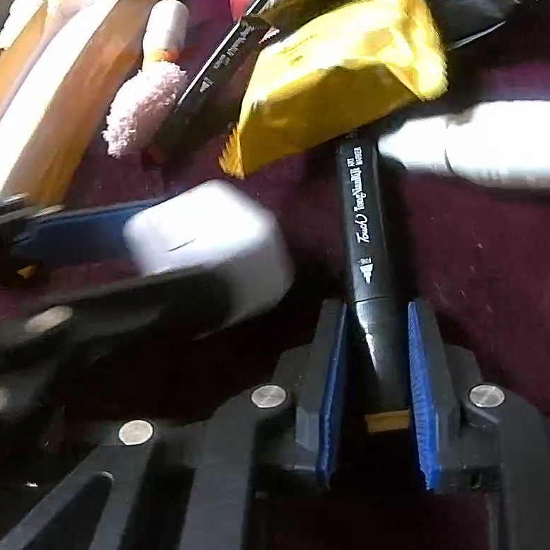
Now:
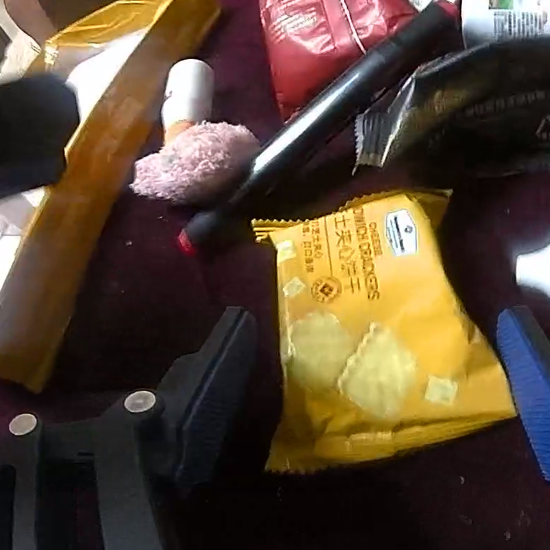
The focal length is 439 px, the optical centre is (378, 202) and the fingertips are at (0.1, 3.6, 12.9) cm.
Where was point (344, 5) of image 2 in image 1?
out of view
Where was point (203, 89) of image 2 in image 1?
[178, 24]
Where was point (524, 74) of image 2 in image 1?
out of view
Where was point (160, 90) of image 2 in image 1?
[144, 26]
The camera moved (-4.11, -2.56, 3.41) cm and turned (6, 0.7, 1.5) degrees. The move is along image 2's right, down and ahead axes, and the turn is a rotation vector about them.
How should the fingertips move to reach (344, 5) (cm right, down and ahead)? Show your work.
In image 1: out of view, so can't triangulate
Estimated depth ≈ 19.4 cm
Right of the camera ≈ -1.6 cm
Down from the camera ≈ -9.4 cm
Offset = (right, down, depth) - fingertips = (-1.6, -9.4, 19.4) - (0.1, 3.6, 12.9) = (-1.7, -13.0, 6.5) cm
Would the fingertips close on that exact spot? no
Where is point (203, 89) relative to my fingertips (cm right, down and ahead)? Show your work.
In image 1: (178, 24)
Lens distortion: too large to triangulate
Estimated depth ≈ 23.0 cm
Right of the camera ≈ -10.0 cm
Down from the camera ≈ -6.4 cm
Offset = (right, down, depth) - fingertips = (-10.0, -6.4, 23.0) - (0.1, 3.6, 12.9) = (-10.1, -10.0, 10.1) cm
Would the fingertips close on that exact spot? no
